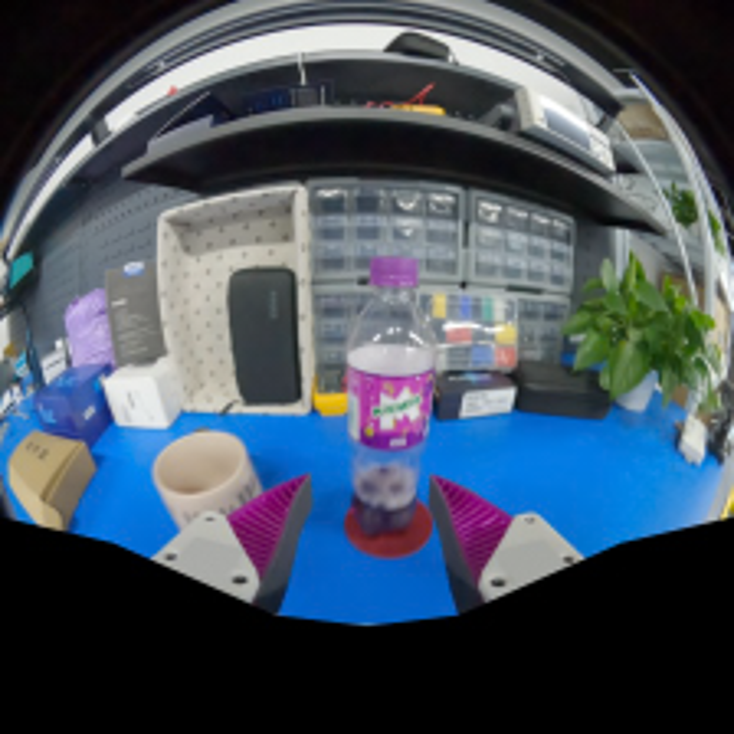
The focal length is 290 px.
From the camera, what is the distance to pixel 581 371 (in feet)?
1.384

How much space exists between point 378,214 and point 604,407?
1.745 ft

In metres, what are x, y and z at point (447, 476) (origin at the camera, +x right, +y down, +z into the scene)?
(0.096, 0.134, 0.320)

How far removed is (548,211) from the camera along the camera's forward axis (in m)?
0.429

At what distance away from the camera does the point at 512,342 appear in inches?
18.66

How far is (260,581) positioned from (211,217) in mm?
497

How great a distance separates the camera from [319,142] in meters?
0.349

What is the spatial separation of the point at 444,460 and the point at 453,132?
443 millimetres

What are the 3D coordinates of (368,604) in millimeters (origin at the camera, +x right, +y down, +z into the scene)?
(1, 194, 170)

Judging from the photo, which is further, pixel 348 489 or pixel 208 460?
pixel 348 489

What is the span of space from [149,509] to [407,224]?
571 mm

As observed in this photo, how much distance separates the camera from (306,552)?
0.724 feet

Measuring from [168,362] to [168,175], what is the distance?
36.7 centimetres

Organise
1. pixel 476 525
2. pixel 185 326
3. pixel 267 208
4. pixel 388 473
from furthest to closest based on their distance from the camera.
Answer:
1. pixel 185 326
2. pixel 267 208
3. pixel 388 473
4. pixel 476 525

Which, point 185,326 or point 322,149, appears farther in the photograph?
point 185,326

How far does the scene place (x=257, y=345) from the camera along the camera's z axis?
15.94 inches

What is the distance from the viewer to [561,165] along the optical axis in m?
0.276

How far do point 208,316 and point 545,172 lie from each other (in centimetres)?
66.0

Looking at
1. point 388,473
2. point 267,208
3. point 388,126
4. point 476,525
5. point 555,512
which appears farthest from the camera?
point 267,208

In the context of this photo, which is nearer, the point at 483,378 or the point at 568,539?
the point at 568,539

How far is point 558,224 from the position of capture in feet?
1.451

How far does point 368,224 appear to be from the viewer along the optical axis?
17.41 inches

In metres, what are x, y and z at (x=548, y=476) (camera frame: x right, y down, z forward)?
(0.234, 0.144, 0.296)
